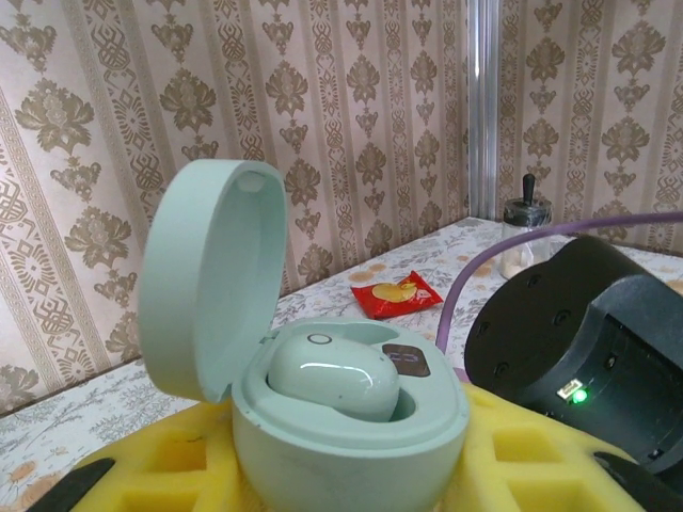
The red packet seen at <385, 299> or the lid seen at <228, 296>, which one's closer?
The lid, by the look of it.
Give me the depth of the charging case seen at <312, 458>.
Estimated at 5.3 cm.
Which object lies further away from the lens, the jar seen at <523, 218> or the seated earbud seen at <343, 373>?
the jar
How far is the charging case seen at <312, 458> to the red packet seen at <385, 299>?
I get 49.7 cm.
